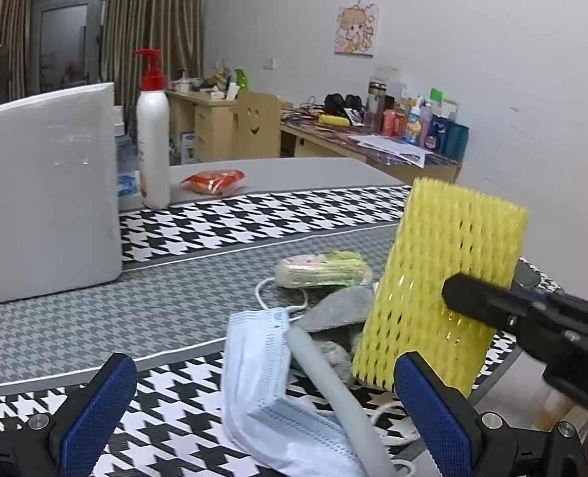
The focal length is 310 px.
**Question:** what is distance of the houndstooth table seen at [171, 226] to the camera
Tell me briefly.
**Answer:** About 32.6 centimeters from the camera.

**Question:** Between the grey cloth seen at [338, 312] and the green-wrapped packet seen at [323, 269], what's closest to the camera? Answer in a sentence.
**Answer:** The grey cloth is closer.

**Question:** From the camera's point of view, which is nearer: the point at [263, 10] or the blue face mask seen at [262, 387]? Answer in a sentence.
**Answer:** That would be the blue face mask seen at [262, 387].

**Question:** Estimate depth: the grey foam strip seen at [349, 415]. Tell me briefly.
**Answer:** Maybe 14.0 centimeters.

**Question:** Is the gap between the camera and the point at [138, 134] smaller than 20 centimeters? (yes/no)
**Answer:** No

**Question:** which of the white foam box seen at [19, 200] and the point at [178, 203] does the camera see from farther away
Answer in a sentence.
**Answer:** The point at [178, 203] is further away.

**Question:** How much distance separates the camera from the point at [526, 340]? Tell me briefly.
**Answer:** About 9.6 centimeters.

